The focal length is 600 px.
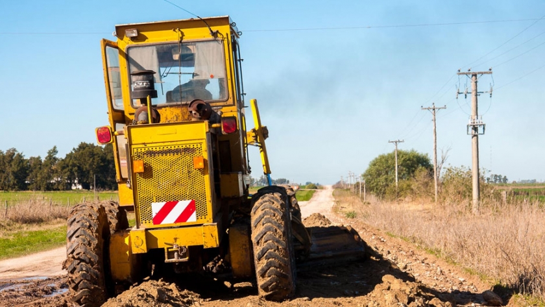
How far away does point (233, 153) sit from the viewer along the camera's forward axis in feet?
28.4

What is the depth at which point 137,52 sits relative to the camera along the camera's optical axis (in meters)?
8.77

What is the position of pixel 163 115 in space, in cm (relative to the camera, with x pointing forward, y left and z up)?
(850, 154, 54)

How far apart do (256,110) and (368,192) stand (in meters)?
68.0

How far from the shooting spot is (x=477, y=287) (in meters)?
10.8

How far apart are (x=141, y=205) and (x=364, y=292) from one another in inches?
142

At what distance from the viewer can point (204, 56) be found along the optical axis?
869 centimetres

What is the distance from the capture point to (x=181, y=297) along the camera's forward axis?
756 cm

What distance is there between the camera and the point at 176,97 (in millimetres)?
8703

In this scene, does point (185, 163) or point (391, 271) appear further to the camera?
point (391, 271)

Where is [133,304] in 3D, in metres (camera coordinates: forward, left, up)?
(6.57, 1.51, -1.64)

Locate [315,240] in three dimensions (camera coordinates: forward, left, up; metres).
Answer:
(11.69, -0.83, -1.68)

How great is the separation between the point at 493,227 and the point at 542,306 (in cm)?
384

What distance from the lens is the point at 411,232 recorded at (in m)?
17.4

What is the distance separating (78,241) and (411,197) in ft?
125

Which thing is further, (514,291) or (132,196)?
(514,291)

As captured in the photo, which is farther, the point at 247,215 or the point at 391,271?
the point at 391,271

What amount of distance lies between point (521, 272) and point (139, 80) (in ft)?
22.9

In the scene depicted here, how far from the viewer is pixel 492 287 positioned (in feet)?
34.2

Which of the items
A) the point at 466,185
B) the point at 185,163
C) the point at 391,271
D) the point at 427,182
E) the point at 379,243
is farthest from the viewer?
the point at 427,182

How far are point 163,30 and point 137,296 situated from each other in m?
3.92

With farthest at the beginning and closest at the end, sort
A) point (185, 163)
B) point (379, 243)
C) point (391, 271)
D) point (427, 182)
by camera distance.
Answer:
1. point (427, 182)
2. point (379, 243)
3. point (391, 271)
4. point (185, 163)

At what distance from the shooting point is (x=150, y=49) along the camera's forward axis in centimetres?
876
